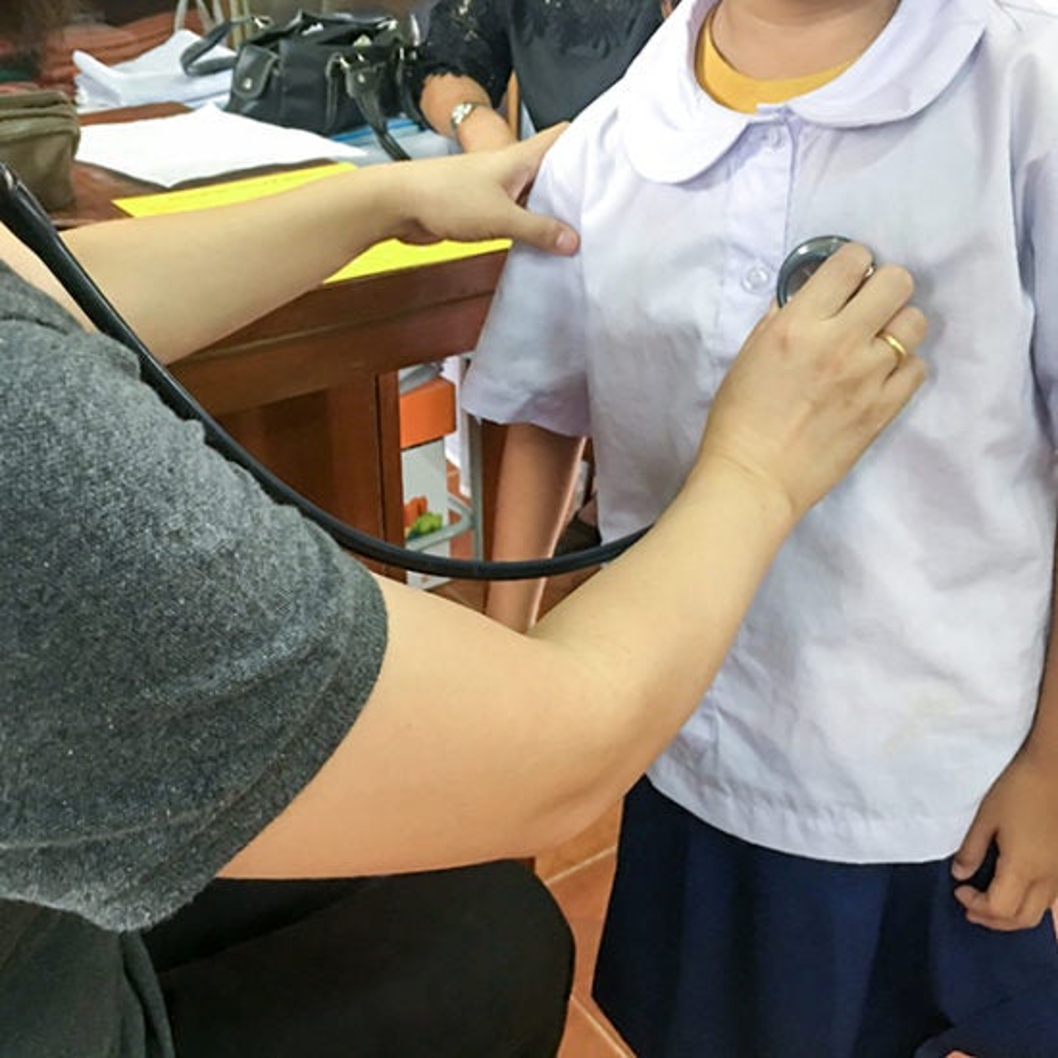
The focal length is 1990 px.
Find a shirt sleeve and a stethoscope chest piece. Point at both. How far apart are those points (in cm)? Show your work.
Shirt sleeve: at (539, 320), depth ≈ 116.0 cm
Stethoscope chest piece: at (805, 264), depth ≈ 103.3 cm
Difference across the image ≈ 13.8 cm
Depth difference = 116.0 − 103.3 = 12.7 cm
Total distance = √(difference across the image² + depth difference²) = √(13.8² + 12.7²) = 18.8 cm
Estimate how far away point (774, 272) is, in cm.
105.6
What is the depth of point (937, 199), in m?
1.007
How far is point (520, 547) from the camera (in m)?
1.247
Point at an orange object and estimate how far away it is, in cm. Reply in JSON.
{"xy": [428, 412], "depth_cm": 187.4}
